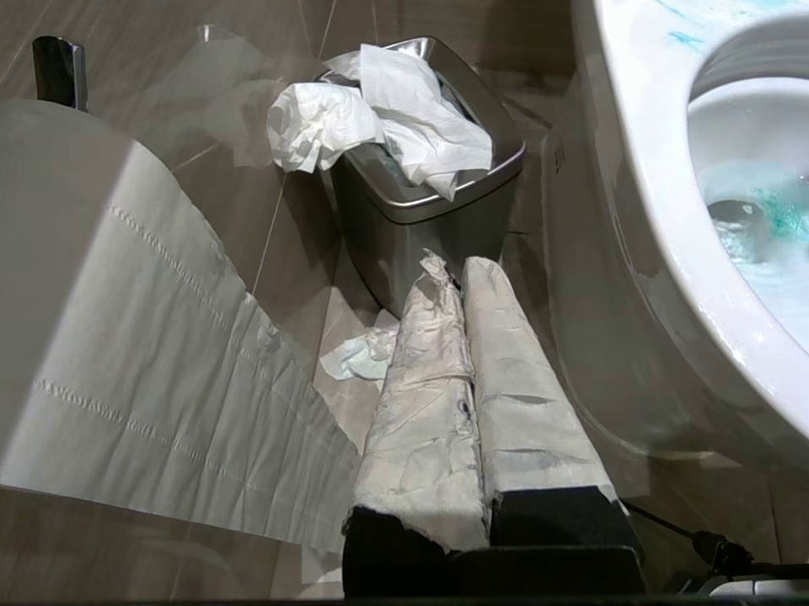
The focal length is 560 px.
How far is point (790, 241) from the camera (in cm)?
56.3
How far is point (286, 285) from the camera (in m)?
0.600
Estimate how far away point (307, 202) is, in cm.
62.9
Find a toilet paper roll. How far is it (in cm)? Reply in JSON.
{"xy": [34, 295], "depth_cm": 12.7}
